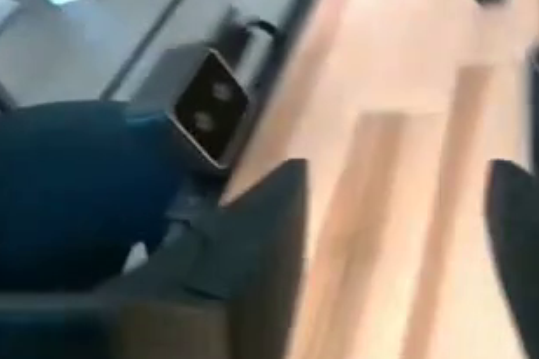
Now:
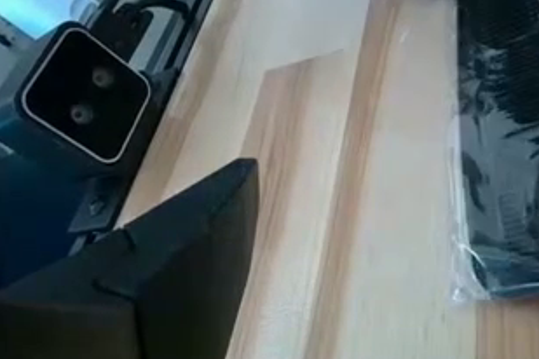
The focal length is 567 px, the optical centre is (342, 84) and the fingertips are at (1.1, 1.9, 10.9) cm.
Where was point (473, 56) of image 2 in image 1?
out of view
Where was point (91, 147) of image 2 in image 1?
[209, 152]
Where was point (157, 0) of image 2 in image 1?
[257, 22]
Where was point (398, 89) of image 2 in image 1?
[482, 164]
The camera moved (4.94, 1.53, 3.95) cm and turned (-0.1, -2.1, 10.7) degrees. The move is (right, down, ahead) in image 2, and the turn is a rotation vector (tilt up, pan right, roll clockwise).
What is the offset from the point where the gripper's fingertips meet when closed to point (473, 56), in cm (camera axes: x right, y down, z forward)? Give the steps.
Match in image 1: out of view, so can't triangulate
Estimated depth ~ 16.7 cm
Right of the camera = (x - centre x) * depth / focal length = (473 - 342) * 16.7 / 567 = 3.9 cm
Down from the camera = (y - centre y) * depth / focal length = (56 - 84) * 16.7 / 567 = -0.8 cm
From the fingertips = (right, down, depth) - fingertips = (3.9, -0.8, 16.7) - (1.1, 1.9, 10.9) = (2.8, -2.7, 5.8) cm
Between the fingers? no
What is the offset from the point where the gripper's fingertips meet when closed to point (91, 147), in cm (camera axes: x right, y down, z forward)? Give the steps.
Match in image 1: (209, 152)
Lens distortion: small
Without the rotation = (209, 152) rotated by (0.1, 2.1, -10.7) degrees = (245, 172)
Parallax in x = 245 - 91 = 154 px
Pixels from centre = 245 - 342 = -97 px
Depth = (focal length * move right - pixels from centre * move ahead) / parallax = (567 * 4.94 - (-97) * 3.95) / 154 = (2800.98 - (-383.15)) / 154 = 3184.13 / 154 = 20.7 cm
Right of the camera = (x - centre x) * depth / focal length = (91 - 342) * 20.7 / 567 = -9.2 cm
Down from the camera = (y - centre y) * depth / focal length = (147 - 84) * 20.7 / 567 = 2.3 cm
From the fingertips = (right, down, depth) - fingertips = (-9.2, 2.3, 20.7) - (1.1, 1.9, 10.9) = (-10.3, 0.4, 9.8) cm
Between the fingers? no
